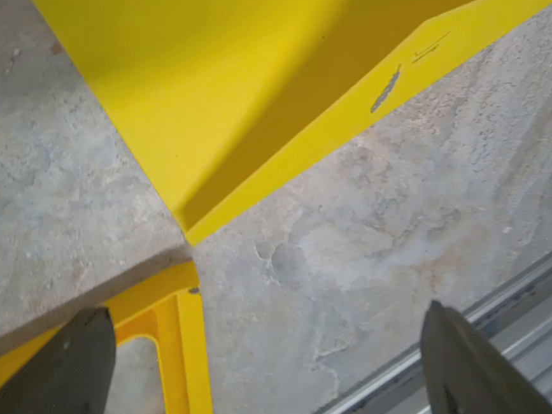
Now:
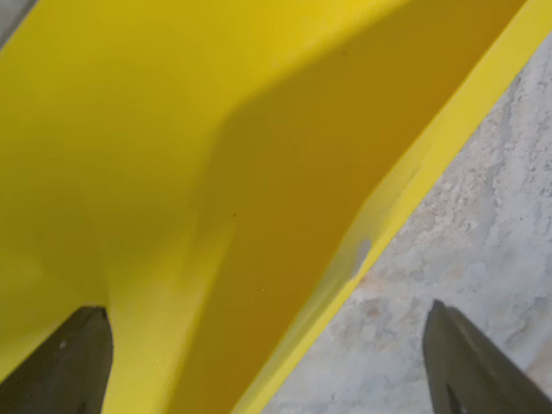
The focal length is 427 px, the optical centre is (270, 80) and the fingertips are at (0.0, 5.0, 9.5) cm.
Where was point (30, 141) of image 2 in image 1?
out of view
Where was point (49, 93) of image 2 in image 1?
out of view
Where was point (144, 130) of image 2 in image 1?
out of view
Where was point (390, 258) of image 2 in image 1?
[386, 125]
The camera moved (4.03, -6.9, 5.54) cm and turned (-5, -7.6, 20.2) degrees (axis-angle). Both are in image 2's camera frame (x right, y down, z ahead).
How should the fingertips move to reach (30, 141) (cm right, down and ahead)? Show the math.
Same point in image 1: out of view, so can't triangulate
Depth ≈ 8.9 cm
Right of the camera = (x - centre x) × depth / focal length = (30 - 270) × 8.9 / 427 = -5.0 cm
Down from the camera = (y - centre y) × depth / focal length = (141 - 80) × 8.9 / 427 = 1.3 cm
From the fingertips = (right, down, depth) - fingertips = (-5.0, 1.3, 8.9) - (0.0, 5.0, 9.5) = (-5.0, -3.7, -0.6) cm
Would the fingertips close on that exact spot? no
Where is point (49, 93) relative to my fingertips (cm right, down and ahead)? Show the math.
Same point in image 1: out of view, so can't triangulate
Depth ≈ 8.8 cm
Right of the camera = (x - centre x) × depth / focal length = (49 - 270) × 8.8 / 427 = -4.6 cm
Down from the camera = (y - centre y) × depth / focal length = (93 - 80) × 8.8 / 427 = 0.3 cm
From the fingertips = (right, down, depth) - fingertips = (-4.6, 0.3, 8.8) - (0.0, 5.0, 9.5) = (-4.6, -4.7, -0.7) cm
Would the fingertips close on that exact spot? no
